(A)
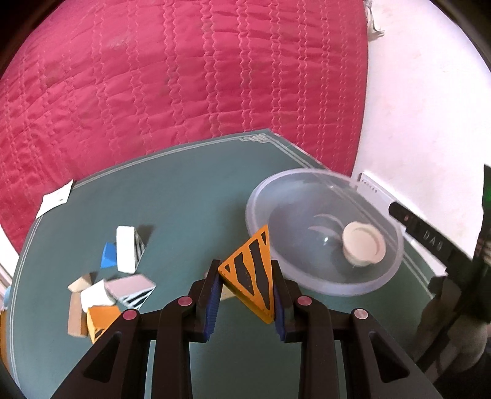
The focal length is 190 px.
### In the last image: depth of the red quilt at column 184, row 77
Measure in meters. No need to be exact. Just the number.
0.38

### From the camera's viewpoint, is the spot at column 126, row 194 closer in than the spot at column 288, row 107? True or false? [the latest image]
True

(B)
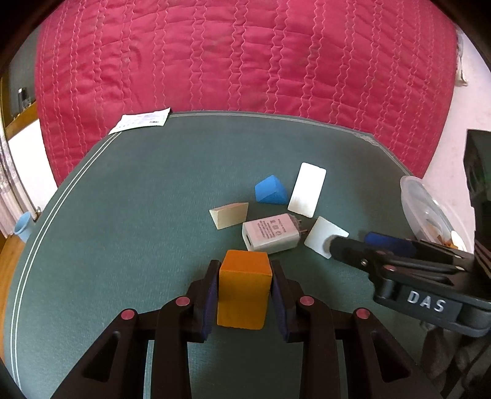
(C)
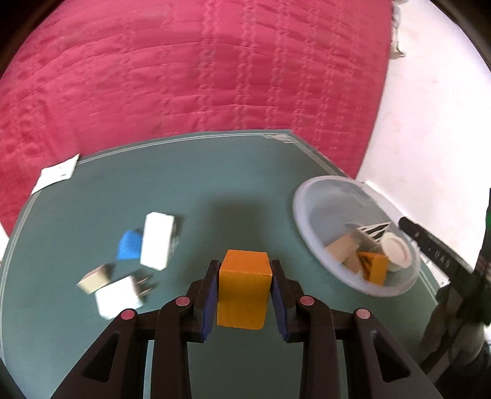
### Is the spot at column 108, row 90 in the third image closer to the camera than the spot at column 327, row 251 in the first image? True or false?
False

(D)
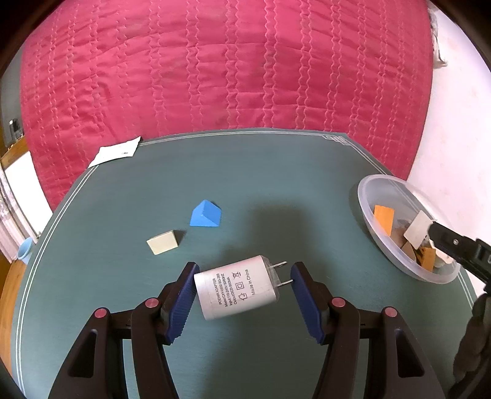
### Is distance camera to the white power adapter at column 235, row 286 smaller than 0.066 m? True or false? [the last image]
False

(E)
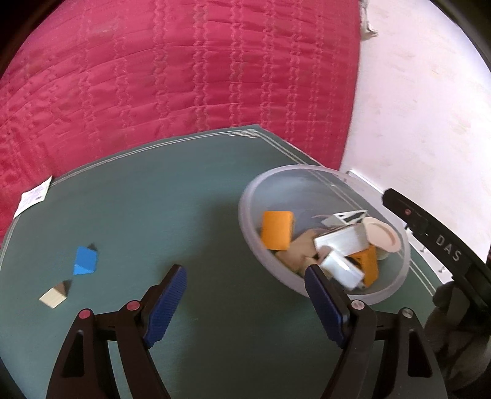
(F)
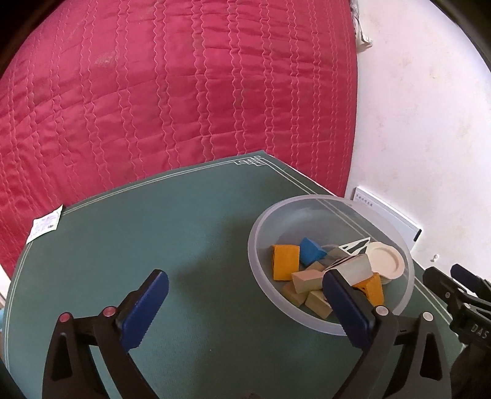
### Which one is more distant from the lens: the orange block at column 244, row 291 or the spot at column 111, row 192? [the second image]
spot at column 111, row 192

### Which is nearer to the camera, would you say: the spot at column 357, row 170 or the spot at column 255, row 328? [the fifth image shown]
spot at column 255, row 328

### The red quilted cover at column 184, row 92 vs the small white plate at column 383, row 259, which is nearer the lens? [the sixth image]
small white plate

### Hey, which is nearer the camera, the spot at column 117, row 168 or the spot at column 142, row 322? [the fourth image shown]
spot at column 142, row 322

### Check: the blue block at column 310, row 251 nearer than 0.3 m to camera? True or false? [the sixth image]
True

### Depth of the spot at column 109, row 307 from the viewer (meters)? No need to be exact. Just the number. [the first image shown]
0.15

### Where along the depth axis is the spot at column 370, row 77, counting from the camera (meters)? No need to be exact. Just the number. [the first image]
0.53

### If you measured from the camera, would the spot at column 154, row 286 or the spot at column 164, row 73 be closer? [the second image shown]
spot at column 154, row 286

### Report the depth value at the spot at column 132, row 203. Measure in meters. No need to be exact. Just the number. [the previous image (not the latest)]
0.25

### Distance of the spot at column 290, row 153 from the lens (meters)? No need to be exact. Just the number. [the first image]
0.43

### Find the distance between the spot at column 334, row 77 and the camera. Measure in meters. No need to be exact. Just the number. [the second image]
0.38

